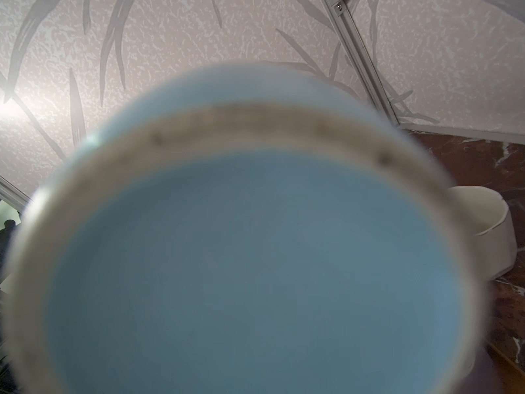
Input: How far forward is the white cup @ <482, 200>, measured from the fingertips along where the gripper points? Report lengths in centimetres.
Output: roughly 19.8 cm
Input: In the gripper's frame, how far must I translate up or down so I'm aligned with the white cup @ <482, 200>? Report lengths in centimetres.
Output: down by 4.8 cm
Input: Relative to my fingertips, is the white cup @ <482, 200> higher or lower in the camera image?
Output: higher
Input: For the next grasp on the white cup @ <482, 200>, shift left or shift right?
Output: right
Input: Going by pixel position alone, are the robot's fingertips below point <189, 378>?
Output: no
